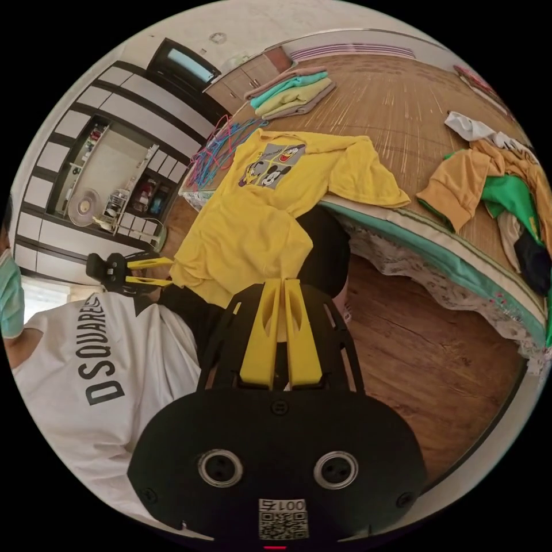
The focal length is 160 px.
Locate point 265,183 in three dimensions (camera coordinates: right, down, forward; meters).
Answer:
(-0.034, -0.294, 0.437)

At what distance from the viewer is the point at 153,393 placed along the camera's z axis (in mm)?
186

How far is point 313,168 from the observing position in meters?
0.364

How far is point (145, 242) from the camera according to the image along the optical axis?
2.498 metres

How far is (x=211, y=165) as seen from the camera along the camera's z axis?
67.7 centimetres

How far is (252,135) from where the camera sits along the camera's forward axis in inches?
20.48

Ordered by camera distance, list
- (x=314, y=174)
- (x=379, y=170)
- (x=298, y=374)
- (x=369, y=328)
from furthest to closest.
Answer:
(x=369, y=328)
(x=314, y=174)
(x=379, y=170)
(x=298, y=374)

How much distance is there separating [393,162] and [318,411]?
0.483m

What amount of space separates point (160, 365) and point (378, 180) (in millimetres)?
561

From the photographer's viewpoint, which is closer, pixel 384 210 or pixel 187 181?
pixel 384 210

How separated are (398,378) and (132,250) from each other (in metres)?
3.961

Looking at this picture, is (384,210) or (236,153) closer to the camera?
(384,210)

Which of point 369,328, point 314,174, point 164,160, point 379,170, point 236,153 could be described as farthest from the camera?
point 164,160

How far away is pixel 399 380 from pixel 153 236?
143.73 inches

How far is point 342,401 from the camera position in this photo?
44 mm

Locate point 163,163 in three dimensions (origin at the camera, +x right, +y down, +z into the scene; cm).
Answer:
(-208.3, -216.6, 206.4)

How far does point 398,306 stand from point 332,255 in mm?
665

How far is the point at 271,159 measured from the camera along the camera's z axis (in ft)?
1.456

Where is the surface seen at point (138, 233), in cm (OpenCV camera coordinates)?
(-239.2, -81.1, 212.0)

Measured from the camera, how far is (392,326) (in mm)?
711

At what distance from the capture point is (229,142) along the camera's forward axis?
2.121 ft

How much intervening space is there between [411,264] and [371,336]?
55.3 cm

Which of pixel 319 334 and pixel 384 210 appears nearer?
pixel 319 334
